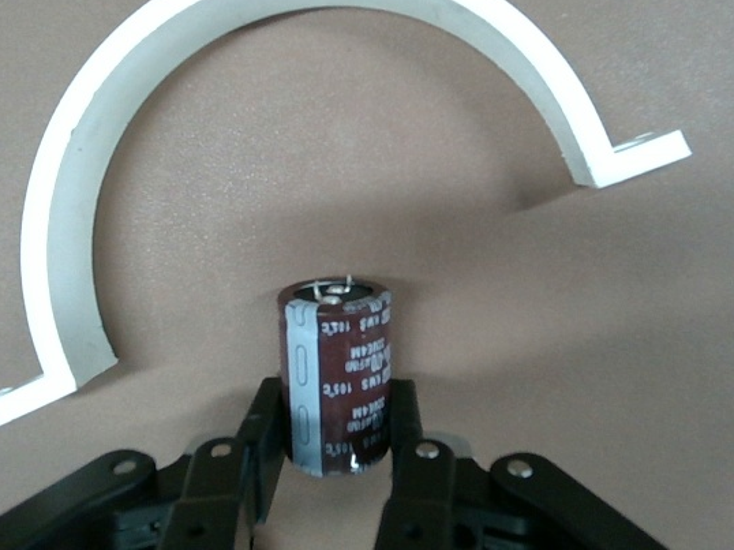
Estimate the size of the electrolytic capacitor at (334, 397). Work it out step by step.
Physical span ~ 4.9 cm
Edge pixels: (334, 279), (334, 474)
Span in pixels = 474 - 279 = 195 px
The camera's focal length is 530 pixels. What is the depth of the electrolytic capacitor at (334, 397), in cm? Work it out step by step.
Distance = focal length * physical span / span in pixels = 530 * 4.9 / 195 = 13.3 cm
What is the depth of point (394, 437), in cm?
12.9
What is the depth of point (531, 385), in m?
0.161
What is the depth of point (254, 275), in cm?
16.2
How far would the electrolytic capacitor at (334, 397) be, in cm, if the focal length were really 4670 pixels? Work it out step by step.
Distance = focal length * physical span / span in pixels = 4670 * 4.9 / 195 = 117.3 cm
